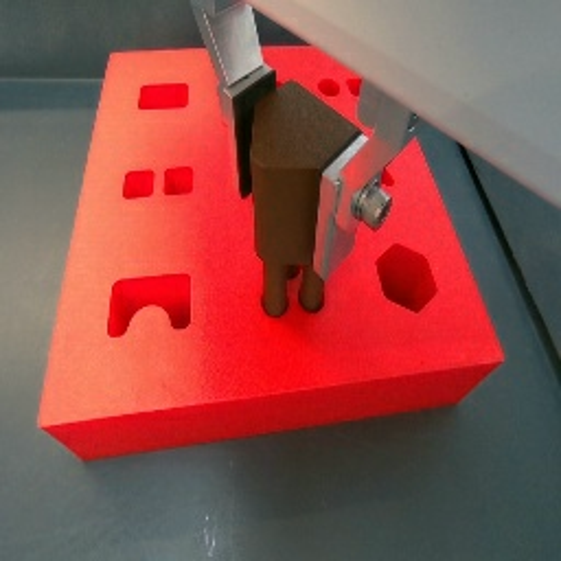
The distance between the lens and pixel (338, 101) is 26.4 centimetres.
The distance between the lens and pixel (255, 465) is 19.5 centimetres.
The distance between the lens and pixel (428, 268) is 20.1 centimetres.
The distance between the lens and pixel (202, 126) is 24.2 centimetres.
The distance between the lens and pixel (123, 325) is 19.3 centimetres.
